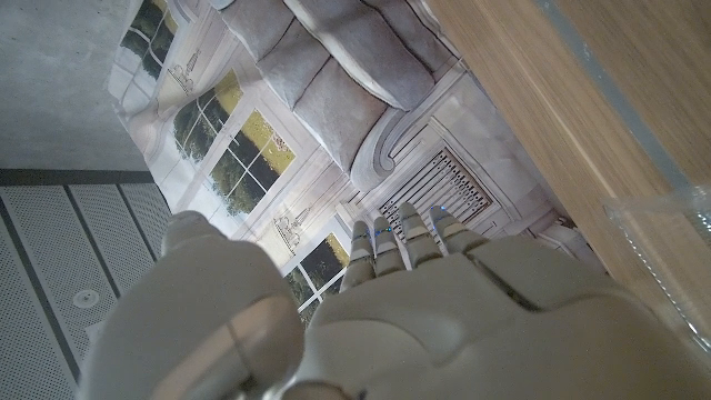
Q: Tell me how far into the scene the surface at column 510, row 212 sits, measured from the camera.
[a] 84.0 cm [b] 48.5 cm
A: [b]
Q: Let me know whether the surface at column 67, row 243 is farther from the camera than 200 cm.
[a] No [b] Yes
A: [a]
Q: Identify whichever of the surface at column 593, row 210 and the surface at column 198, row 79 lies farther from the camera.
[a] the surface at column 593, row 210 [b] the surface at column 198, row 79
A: [b]
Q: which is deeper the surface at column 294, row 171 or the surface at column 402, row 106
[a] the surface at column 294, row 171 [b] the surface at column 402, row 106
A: [a]
